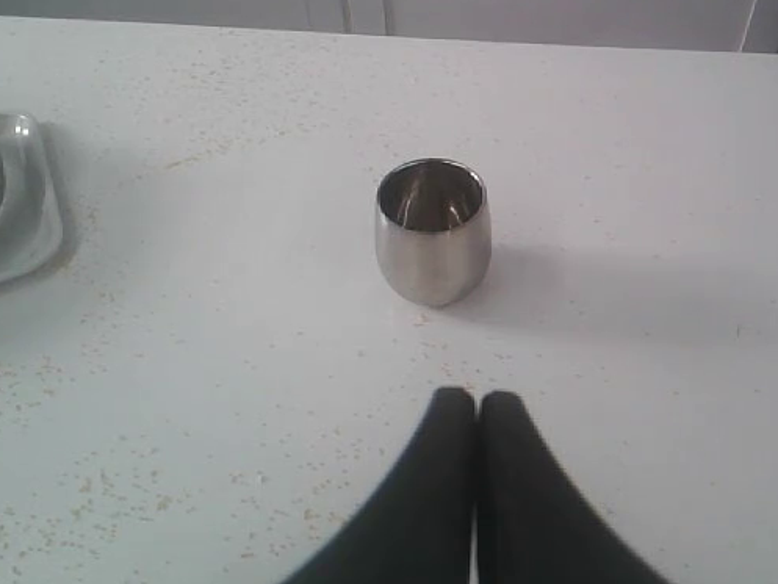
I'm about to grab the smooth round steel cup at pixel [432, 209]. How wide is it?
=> Approx. 0.070m
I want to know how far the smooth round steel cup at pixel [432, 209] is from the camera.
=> Approx. 0.507m
